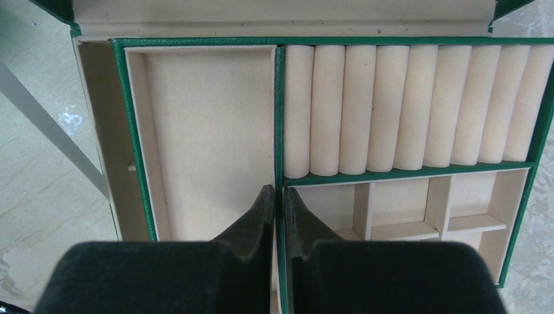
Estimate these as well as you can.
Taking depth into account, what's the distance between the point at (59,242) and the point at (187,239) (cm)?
14.7 cm.
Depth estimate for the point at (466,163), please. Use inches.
6.1 in.
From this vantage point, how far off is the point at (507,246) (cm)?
17.7 cm.
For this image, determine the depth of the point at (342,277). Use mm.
31 mm.
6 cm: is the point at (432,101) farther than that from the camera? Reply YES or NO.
YES.
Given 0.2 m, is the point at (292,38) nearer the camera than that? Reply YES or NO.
YES.
